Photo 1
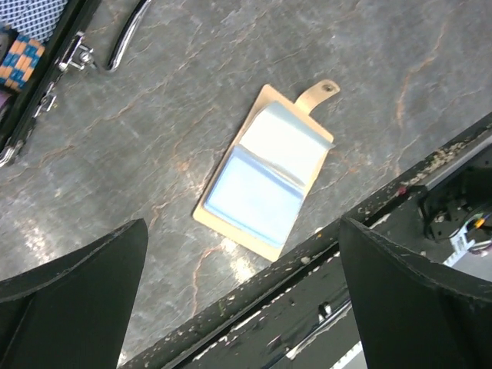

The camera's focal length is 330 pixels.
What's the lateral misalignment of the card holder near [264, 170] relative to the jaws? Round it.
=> 2cm right
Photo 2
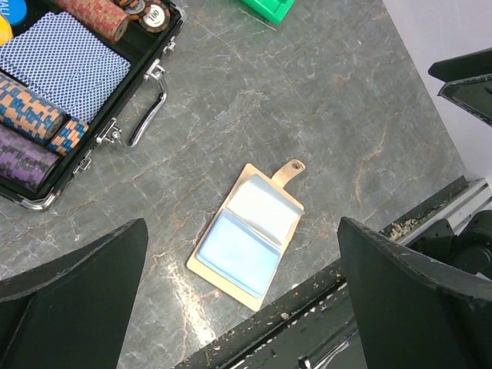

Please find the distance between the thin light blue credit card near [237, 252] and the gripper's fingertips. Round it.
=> 26cm
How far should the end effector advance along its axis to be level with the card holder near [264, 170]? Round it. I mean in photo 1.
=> 15cm
